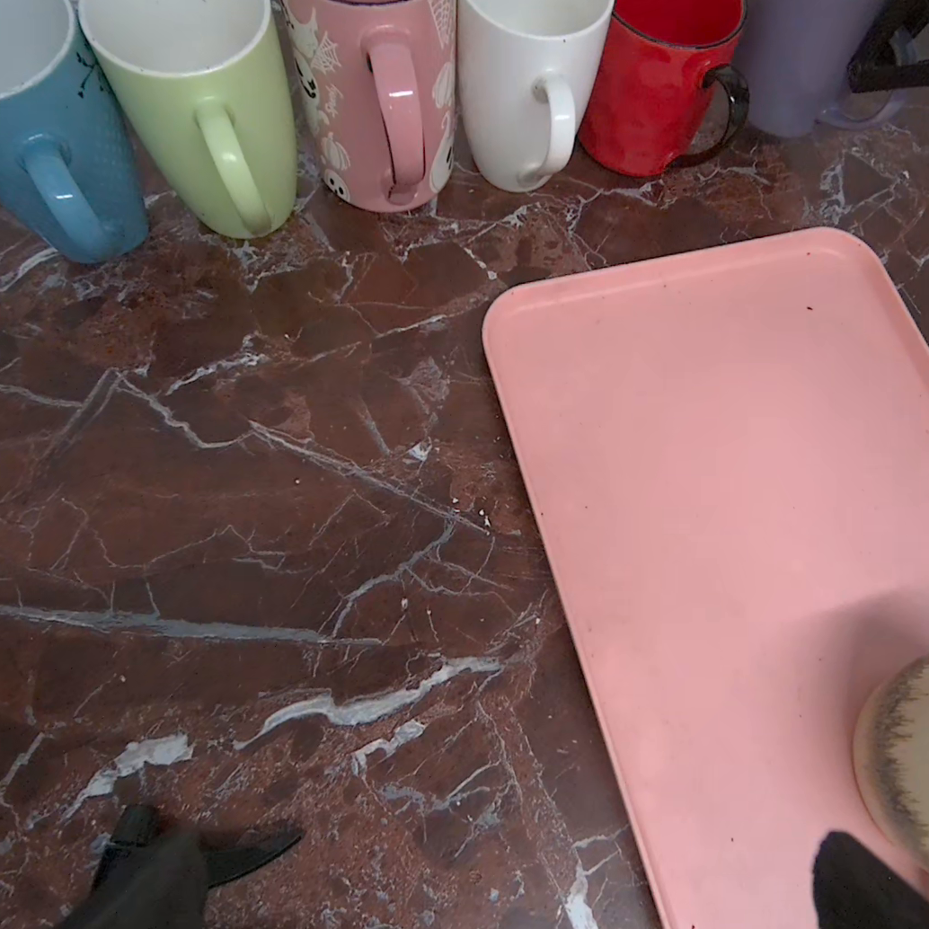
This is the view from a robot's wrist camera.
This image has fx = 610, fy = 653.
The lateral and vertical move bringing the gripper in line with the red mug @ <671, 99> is 10 centimeters to the right and 14 centimeters up.
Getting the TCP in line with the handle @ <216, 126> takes 13 centimeters to the left and 12 centimeters up.
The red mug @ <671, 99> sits 35 centimeters from the camera.
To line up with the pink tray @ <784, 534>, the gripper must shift right.
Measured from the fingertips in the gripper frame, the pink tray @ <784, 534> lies 15 centimeters to the right, 7 centimeters down and 24 centimeters forward.
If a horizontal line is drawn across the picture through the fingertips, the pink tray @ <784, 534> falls above it.
